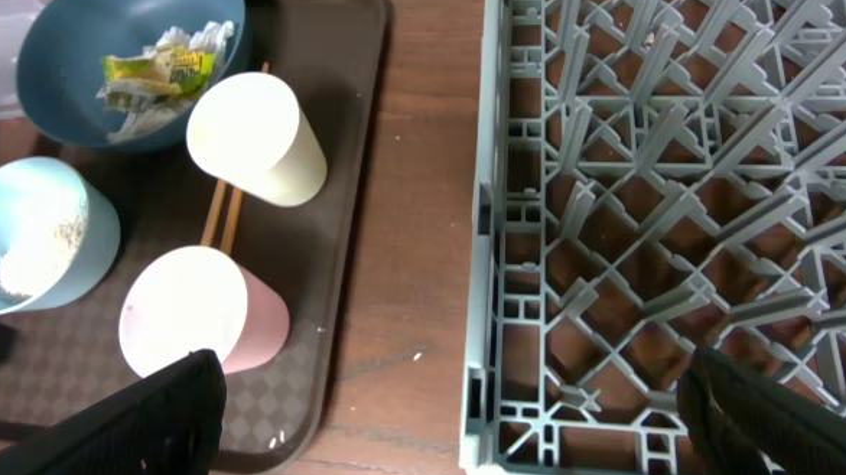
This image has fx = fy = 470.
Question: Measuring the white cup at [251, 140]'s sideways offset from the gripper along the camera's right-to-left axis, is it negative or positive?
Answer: positive

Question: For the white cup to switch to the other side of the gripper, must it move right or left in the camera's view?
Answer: right

